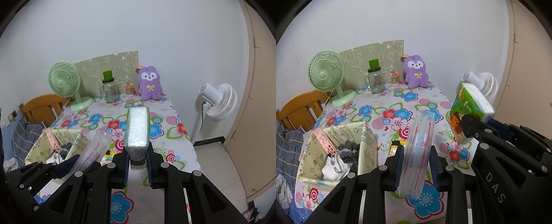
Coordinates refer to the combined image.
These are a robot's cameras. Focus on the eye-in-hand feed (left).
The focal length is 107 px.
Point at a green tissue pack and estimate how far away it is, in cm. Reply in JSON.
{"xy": [138, 131], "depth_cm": 10.1}
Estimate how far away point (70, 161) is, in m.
0.117
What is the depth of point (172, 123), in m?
0.417
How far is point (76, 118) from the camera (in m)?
0.529
